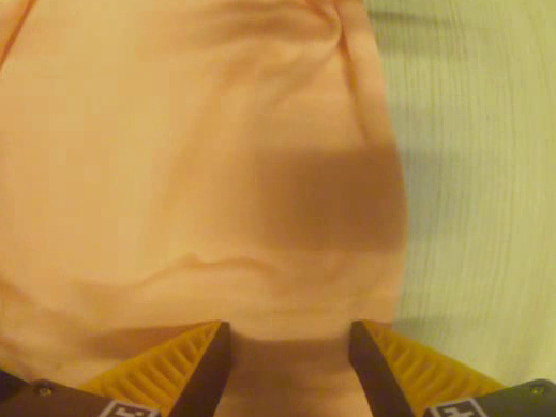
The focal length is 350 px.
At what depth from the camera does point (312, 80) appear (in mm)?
122

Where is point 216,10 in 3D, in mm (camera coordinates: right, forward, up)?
(-27, 120, 93)

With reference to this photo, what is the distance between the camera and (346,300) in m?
0.127

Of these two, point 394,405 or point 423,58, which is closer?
point 394,405

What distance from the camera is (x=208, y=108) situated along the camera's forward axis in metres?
0.122

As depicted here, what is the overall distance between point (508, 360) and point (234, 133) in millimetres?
174

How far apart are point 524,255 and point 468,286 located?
3.2 centimetres

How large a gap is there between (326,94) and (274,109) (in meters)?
0.021

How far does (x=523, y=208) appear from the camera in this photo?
0.398 ft

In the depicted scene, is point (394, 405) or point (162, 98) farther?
point (162, 98)

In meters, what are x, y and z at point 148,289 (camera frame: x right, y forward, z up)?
(-0.052, 0.128, -0.038)

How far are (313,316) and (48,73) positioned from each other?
0.549 ft

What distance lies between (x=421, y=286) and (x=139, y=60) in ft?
0.508

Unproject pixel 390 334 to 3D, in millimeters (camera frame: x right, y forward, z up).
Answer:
(40, 113, -53)

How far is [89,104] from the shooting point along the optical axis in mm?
122

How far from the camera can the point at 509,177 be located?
0.121m

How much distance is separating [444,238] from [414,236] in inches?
0.52

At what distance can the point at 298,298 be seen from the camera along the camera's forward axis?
0.417ft

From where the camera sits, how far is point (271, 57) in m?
0.121

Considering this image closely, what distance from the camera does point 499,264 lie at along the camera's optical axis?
0.123 metres

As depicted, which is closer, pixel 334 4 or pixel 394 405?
pixel 394 405
